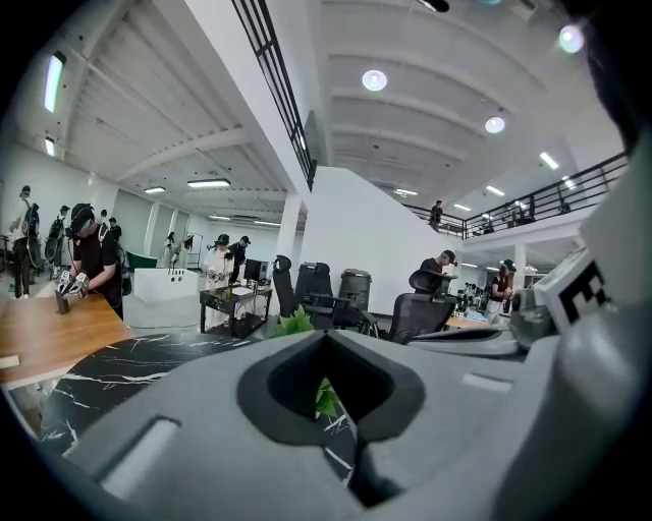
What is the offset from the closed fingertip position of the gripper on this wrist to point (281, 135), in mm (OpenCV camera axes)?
(-585, -1656, 1546)

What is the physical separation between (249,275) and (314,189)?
276.3 centimetres

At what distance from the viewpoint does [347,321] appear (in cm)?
187.5

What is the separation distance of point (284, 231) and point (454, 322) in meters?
2.907

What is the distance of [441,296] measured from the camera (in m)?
0.851

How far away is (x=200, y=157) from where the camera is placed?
2001mm

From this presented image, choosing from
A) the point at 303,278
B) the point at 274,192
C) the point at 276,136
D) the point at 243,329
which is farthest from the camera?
the point at 274,192

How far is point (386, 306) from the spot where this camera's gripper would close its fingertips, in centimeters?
418.7

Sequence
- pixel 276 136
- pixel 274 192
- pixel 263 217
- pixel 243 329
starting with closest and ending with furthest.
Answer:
pixel 276 136 → pixel 243 329 → pixel 274 192 → pixel 263 217

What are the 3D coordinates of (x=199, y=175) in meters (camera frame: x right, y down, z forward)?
(-2.927, -1.918, 2.701)

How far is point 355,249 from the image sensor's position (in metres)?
3.840

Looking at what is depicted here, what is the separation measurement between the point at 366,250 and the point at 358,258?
30.1cm

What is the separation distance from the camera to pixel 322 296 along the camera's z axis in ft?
6.102

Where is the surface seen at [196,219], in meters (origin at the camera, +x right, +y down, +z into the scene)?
(-5.193, -1.566, 4.993)

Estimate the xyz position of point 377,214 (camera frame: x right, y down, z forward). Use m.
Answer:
(1.369, -1.178, 3.902)

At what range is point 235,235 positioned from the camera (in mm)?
5107

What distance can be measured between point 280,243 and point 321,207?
1.690 m

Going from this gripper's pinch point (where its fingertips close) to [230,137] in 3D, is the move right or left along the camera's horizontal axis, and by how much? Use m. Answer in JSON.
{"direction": "left", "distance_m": 1.208}

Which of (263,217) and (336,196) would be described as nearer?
(336,196)

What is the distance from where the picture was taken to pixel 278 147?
5.528 feet

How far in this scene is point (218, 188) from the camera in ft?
11.359

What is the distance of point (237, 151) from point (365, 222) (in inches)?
125.42

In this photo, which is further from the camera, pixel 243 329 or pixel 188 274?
pixel 188 274

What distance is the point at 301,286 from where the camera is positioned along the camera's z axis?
2931 mm

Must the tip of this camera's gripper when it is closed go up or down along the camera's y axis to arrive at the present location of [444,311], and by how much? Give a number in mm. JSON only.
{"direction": "down", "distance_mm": 340}

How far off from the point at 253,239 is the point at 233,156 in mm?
3404

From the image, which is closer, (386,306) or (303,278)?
(303,278)
